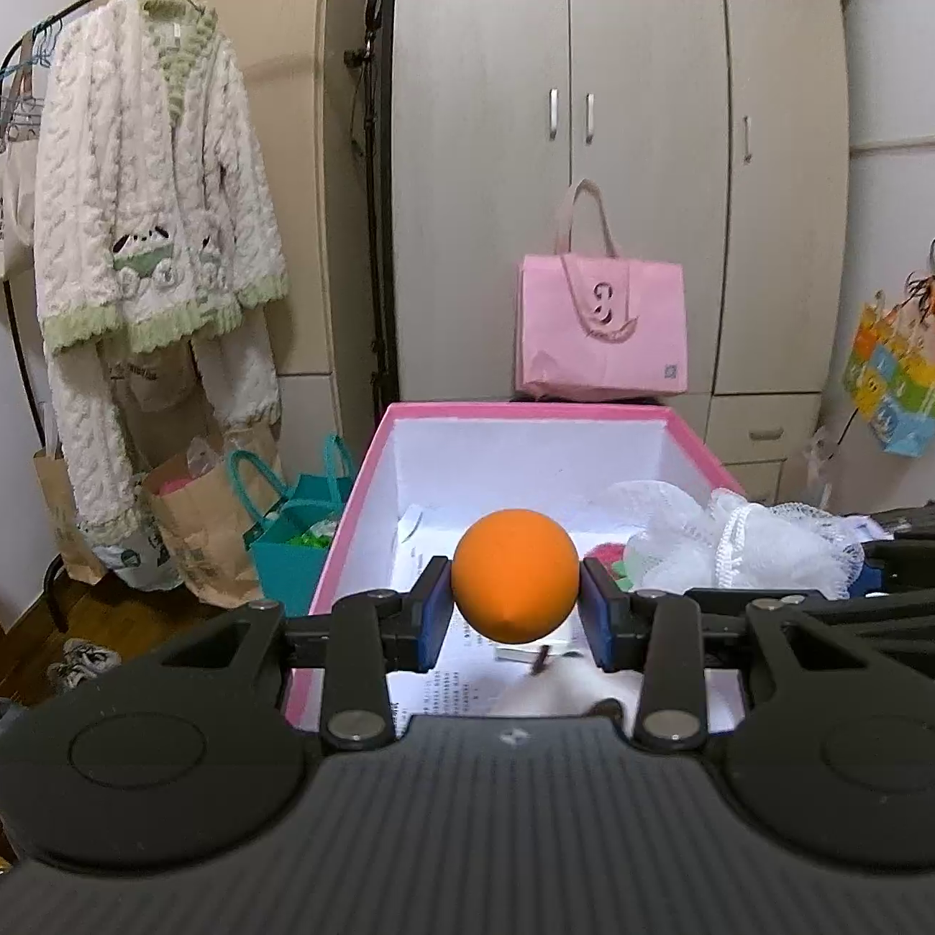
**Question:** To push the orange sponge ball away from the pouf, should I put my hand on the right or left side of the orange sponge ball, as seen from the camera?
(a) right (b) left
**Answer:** a

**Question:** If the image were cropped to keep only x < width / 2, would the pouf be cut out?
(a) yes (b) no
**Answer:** a

